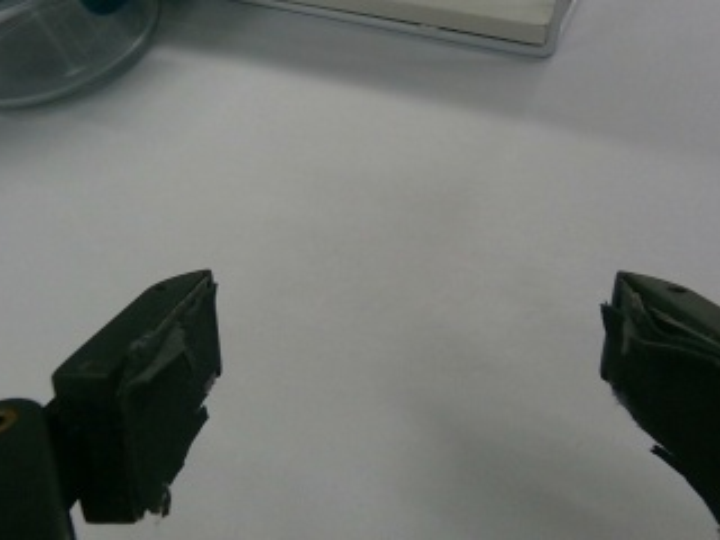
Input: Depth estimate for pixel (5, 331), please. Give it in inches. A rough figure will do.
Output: 7 inches
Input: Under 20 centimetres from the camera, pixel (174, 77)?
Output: no
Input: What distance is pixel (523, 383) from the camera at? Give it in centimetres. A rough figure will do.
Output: 15 centimetres
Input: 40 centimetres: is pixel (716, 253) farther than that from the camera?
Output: no
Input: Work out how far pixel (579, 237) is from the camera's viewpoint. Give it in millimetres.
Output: 171 millimetres
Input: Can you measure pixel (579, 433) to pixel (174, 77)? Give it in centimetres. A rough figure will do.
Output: 24 centimetres
